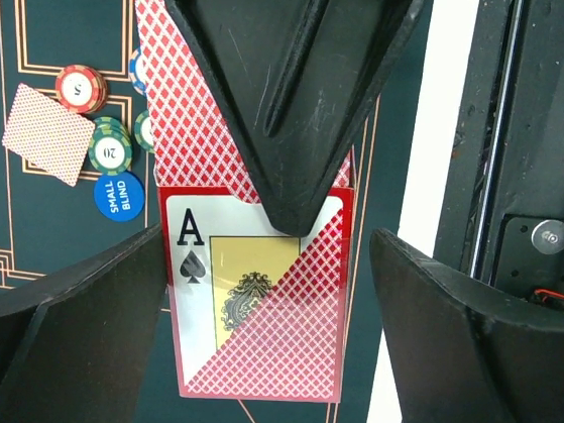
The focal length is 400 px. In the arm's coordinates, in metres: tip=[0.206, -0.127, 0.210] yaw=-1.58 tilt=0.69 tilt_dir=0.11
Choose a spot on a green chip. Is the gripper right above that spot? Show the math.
Green chip: pixel (109, 147)
Spot straight below the gripper: (270, 235)
Error right in the image ≈ -0.168 m
Error up in the image ≈ 0.014 m
Image right, in the arm's axes = (cos(yaw), sin(yaw)) = (cos(-1.58), sin(-1.58)) = (-0.009, -1.000)
Image up, in the arm's axes = (-sin(yaw), cos(yaw)) = (1.000, -0.009)
Move = error right * image right + error up * image up = -0.168 * (-0.009, -1.000) + 0.014 * (1.000, -0.009) = (0.016, 0.168) m
Goal = tip + move = (0.206, -0.127) + (0.016, 0.168) = (0.222, 0.041) m
Length of the move = sqrt(0.016^2 + 0.168^2) = 0.169 m
Lined up (within 0.02 m)? 0.169 >= 0.02, so no
